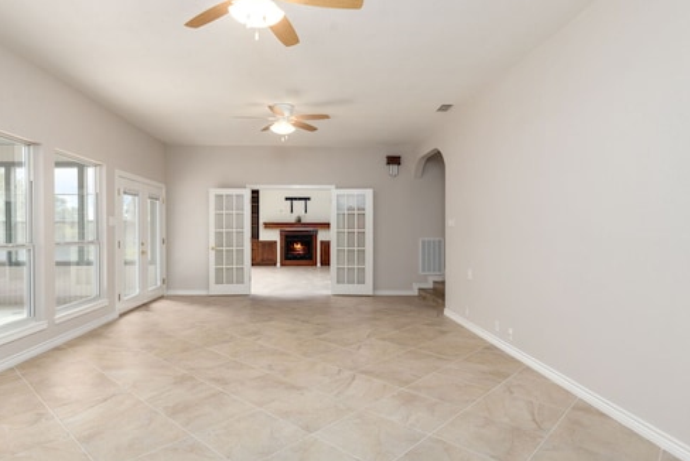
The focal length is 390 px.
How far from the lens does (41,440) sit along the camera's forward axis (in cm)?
204

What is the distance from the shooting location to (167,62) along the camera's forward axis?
353 cm

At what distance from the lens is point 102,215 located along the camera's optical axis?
4.68 meters

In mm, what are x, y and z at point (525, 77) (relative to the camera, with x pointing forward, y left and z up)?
(3697, -1614, 1393)

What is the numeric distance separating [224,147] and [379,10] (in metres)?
4.96

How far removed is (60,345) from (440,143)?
5.54 metres

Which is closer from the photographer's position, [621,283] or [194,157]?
[621,283]

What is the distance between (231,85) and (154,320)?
3234 millimetres

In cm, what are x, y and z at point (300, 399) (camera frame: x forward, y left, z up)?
(274, 33, -122)

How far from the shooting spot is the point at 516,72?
12.6ft

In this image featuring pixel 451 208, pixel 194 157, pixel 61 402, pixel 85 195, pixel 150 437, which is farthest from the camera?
pixel 194 157

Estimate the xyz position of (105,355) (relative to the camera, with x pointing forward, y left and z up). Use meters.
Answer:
(3.53, 2.34, -1.22)

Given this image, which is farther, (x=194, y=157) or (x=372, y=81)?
(x=194, y=157)

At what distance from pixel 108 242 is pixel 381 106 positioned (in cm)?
399

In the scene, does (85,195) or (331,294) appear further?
(331,294)

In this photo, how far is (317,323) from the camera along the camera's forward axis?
510cm

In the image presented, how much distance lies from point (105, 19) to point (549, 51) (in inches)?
139

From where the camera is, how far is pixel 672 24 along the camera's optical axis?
2.32 m

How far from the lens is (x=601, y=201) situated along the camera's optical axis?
2784 mm

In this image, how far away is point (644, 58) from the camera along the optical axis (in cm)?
249

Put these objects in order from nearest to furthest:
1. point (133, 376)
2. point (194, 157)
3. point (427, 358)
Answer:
1. point (133, 376)
2. point (427, 358)
3. point (194, 157)

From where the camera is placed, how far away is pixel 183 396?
8.85ft

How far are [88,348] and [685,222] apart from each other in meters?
4.85
